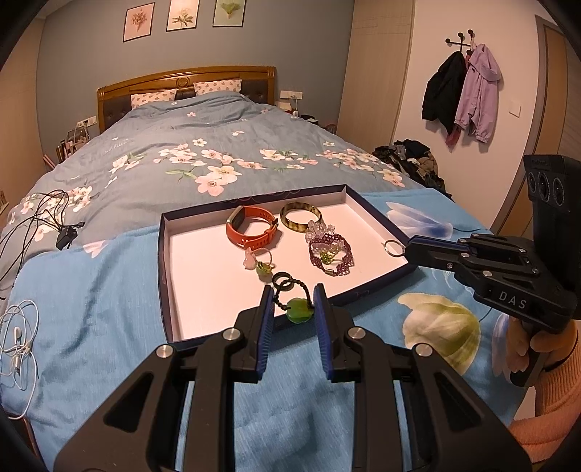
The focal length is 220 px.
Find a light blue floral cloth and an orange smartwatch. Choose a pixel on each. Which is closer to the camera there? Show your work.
Light blue floral cloth: at (293, 420), depth ~ 12.8 cm
Orange smartwatch: at (240, 214), depth ~ 29.4 cm
Comparison: 12.8 < 29.4
Closer to the camera: light blue floral cloth
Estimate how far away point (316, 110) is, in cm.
229.9
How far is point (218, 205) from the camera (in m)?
0.294
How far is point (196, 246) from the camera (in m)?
0.263
